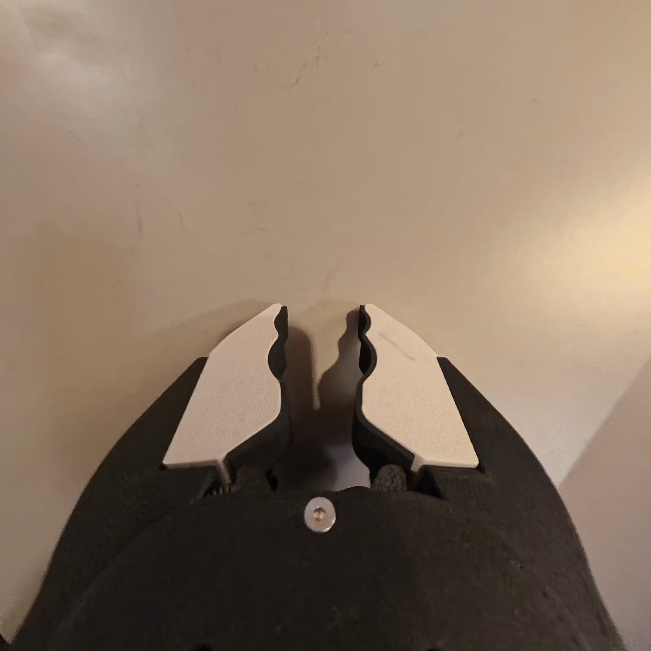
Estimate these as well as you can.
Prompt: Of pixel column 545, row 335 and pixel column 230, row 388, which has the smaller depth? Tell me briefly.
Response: Pixel column 230, row 388, it seems.

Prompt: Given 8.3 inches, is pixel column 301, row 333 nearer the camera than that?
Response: yes

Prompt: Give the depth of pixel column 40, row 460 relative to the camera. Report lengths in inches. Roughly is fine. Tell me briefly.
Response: Somewhere near 5 inches.

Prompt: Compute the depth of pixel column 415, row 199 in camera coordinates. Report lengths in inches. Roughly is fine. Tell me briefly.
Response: Approximately 6 inches.

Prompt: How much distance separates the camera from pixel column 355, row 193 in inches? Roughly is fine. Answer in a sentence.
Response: Its depth is about 6 inches.

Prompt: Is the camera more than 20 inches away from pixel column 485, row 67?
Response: no

